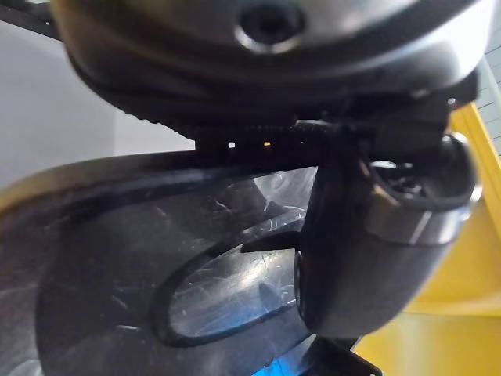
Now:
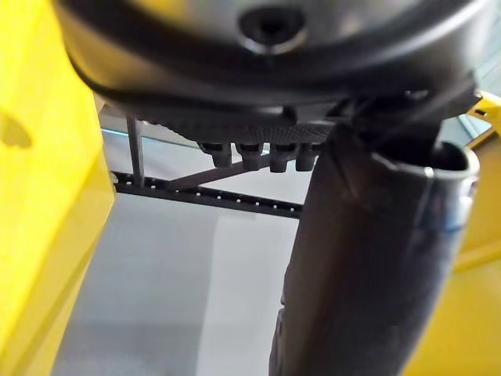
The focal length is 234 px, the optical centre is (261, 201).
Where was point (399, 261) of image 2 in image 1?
on the gripper
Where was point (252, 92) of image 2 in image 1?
on the gripper
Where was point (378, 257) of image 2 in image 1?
on the gripper
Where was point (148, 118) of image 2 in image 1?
on the gripper
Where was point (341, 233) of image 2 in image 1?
on the gripper
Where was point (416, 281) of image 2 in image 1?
on the gripper
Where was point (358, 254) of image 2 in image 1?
on the gripper
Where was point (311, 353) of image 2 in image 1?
on the gripper
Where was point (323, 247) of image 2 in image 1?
on the gripper
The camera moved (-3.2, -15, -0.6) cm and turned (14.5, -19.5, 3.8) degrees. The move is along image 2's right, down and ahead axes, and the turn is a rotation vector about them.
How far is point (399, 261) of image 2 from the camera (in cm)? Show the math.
In image 1: it moves with the camera, so can't triangulate
Depth by eye: about 4.4 cm
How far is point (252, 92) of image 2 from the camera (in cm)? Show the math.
In image 1: it moves with the camera, so can't triangulate
Depth by eye: about 4.6 cm
